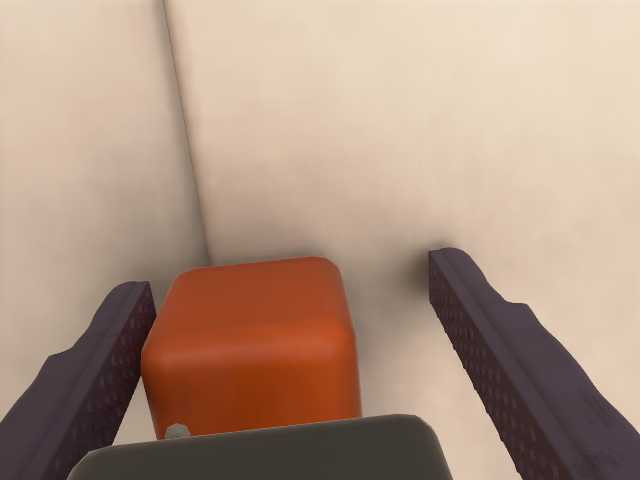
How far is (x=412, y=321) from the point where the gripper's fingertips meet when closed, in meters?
0.04

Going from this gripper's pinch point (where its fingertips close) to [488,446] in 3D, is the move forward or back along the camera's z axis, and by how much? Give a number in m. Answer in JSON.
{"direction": "forward", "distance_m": 0.029}

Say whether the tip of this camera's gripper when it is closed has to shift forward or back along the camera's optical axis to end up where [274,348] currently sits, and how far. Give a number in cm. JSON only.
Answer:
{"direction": "back", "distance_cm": 4.5}

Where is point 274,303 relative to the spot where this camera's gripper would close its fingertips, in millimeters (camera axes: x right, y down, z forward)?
(-3, 0, -33)

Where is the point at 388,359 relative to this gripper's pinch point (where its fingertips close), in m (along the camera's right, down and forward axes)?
(0.030, 0.024, 0.014)

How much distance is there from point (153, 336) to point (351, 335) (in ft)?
0.15

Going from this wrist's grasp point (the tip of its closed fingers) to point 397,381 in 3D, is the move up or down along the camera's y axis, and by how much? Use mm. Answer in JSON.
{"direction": "down", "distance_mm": 31}

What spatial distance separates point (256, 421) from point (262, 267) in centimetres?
4.4

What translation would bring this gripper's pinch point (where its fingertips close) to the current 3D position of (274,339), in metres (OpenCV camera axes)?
(-0.002, 0.007, -0.044)

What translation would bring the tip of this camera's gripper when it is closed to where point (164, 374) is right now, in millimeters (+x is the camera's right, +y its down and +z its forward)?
(-25, 14, -45)

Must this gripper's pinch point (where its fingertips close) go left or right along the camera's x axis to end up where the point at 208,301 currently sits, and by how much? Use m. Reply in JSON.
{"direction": "left", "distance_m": 0.019}

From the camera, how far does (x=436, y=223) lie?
167mm

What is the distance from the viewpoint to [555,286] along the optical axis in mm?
176

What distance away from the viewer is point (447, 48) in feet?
0.49

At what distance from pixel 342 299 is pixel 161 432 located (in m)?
0.05

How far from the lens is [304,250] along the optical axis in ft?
0.55

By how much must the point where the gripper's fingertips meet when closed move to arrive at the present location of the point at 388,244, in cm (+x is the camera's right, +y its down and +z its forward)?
(2.9, -1.4, 0.0)

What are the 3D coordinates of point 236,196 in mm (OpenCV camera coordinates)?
(-24, -12, 160)

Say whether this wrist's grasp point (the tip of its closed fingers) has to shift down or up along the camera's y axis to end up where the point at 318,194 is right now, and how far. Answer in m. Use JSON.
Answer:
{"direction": "up", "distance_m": 0.028}

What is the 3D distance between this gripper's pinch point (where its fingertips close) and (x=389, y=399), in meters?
0.05
